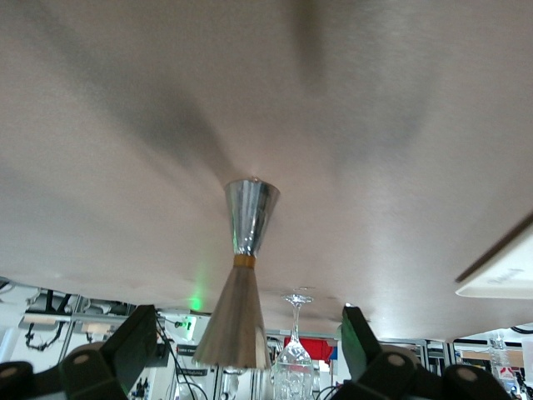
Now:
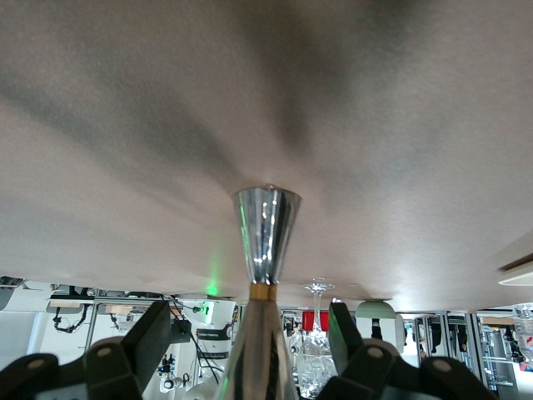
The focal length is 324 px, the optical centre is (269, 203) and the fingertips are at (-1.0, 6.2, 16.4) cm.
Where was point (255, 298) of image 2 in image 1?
[237, 266]
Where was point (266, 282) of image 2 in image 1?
[248, 254]
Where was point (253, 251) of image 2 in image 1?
[238, 231]
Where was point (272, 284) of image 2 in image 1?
[252, 257]
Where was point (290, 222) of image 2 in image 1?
[269, 210]
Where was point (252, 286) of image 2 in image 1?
[236, 257]
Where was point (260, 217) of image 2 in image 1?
[246, 203]
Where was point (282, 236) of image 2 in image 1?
[263, 219]
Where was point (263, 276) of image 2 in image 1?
[245, 250]
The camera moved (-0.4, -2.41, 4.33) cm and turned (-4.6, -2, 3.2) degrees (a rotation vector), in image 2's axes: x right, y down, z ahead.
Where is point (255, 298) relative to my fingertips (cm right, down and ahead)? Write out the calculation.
In image 1: (237, 266)
Lens distortion: small
Without the rotation = (237, 266) rotated by (4.6, 2, -3.2) degrees = (251, 241)
Parallax in y = 241 − 298 = -57 px
Pixels from centre = 241 − 203 = 38 px
Depth = (focal length × move down − pixels from centre × move ahead) ÷ parallax = (324 × (-2.41) − 38 × 4.33) ÷ (-57) = (-780.84 − 164.54) ÷ (-57) = -945.38 ÷ (-57) = 16.6 cm
Right of the camera = (x − centre x) × depth ÷ focal length = (255 − 269) × 16.6 ÷ 324 = -0.7 cm
Down from the camera = (y − centre y) × depth ÷ focal length = (298 − 203) × 16.6 ÷ 324 = 4.9 cm
From the fingertips = (right, down, depth) − fingertips = (-0.7, 4.9, 16.6) − (-1.0, 6.2, 16.4) = (0.3, -1.3, 0.2) cm
Between the fingers? maybe
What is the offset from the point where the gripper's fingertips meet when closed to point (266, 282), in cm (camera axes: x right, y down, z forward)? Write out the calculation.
In image 1: (248, 254)
Lens distortion: small
Without the rotation = (248, 254) rotated by (4.6, 2, -3.2) degrees = (262, 228)
Parallax in y = 228 − 282 = -54 px
Pixels from centre = 228 − 203 = 25 px
Depth = (focal length × move down − pixels from centre × move ahead) ÷ parallax = (324 × (-2.41) − 25 × 4.33) ÷ (-54) = (-780.84 − 108.25) ÷ (-54) = -889.09 ÷ (-54) = 16.5 cm
Right of the camera = (x − centre x) × depth ÷ focal length = (266 − 269) × 16.5 ÷ 324 = -0.2 cm
Down from the camera = (y − centre y) × depth ÷ focal length = (282 − 203) × 16.5 ÷ 324 = 4.0 cm
From the fingertips = (right, down, depth) − fingertips = (-0.2, 4.0, 16.5) − (-1.0, 6.2, 16.4) = (0.8, -2.2, 0.1) cm
Between the fingers? no
